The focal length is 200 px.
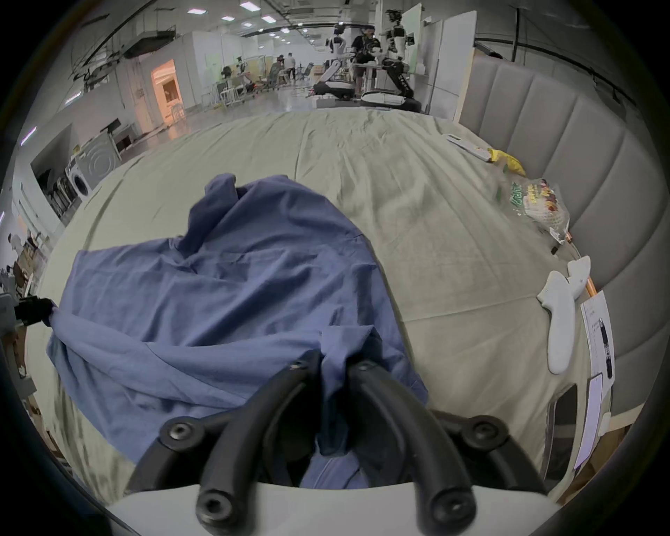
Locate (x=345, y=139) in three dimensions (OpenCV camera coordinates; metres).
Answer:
(0.023, -0.281, 0.372)

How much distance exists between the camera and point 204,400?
0.105 m

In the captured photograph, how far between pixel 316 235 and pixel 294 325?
0.092 meters

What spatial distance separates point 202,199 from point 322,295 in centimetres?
16.5

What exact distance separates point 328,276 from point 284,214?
0.085m

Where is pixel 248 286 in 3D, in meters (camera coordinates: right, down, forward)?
(-0.075, 0.016, 0.162)

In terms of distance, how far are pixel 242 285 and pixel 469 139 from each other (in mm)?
742

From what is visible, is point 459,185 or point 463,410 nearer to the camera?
point 463,410

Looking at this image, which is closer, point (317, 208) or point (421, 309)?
point (421, 309)

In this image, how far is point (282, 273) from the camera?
0.166 m

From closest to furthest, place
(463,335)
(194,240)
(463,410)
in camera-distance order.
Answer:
(463,410), (463,335), (194,240)

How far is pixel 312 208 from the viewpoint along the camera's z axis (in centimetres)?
20.4

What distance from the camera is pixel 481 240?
0.702 ft

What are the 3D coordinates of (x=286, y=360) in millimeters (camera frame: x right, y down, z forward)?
(-32, 60, 118)

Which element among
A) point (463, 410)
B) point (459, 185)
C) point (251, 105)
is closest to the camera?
point (463, 410)

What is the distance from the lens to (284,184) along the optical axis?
20.4 centimetres

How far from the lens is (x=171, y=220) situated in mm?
233

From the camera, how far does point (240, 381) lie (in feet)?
0.378

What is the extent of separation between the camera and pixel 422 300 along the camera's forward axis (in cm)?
17.1

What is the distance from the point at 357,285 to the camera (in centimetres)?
16.1

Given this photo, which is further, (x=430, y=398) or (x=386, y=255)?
(x=386, y=255)

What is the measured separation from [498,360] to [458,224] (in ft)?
0.574

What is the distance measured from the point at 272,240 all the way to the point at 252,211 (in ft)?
0.140
